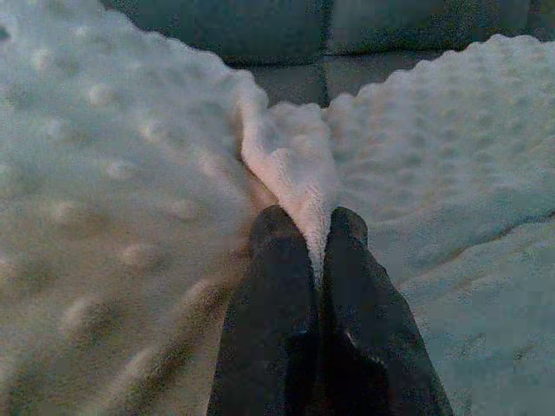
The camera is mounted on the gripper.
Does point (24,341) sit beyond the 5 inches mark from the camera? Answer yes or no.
no

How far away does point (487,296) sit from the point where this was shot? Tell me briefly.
The range from the camera to point (487,296) is 4.1 inches.

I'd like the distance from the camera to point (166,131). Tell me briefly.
The z-distance from the camera to point (166,131) is 4.1 inches.

